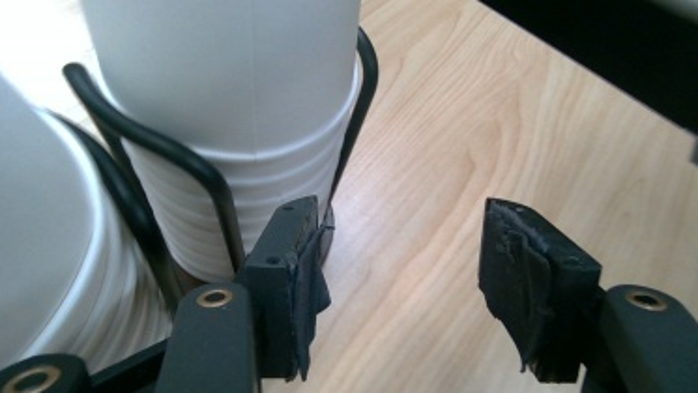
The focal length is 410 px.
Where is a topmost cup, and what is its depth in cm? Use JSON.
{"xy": [227, 70], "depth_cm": 10.1}
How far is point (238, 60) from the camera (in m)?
0.099
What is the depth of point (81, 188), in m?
0.090
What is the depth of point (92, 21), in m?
0.102
